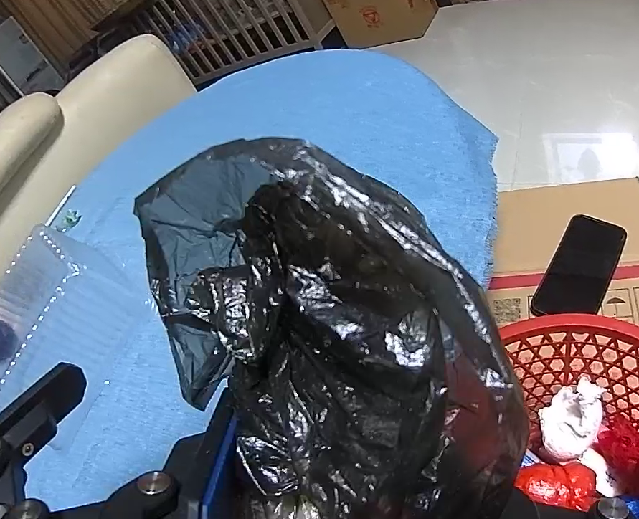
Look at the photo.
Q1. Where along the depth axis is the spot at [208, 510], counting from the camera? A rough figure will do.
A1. 7 cm

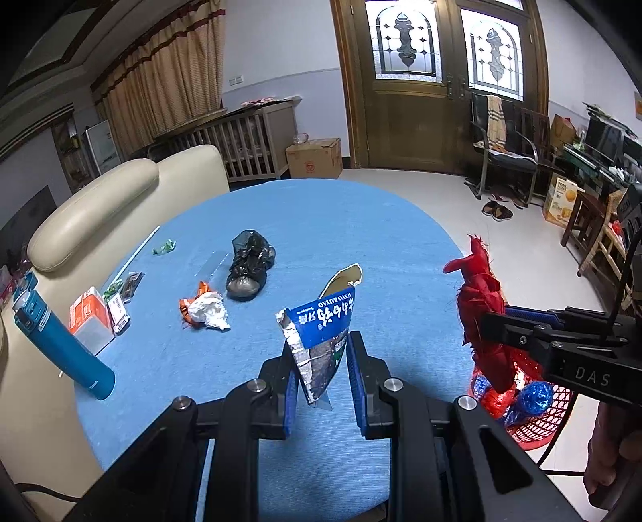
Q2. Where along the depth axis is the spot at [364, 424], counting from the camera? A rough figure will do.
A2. 6 cm

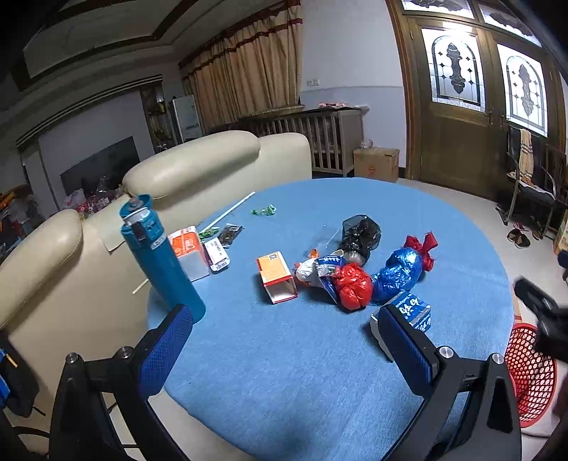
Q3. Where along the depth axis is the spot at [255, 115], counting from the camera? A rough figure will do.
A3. 212 cm

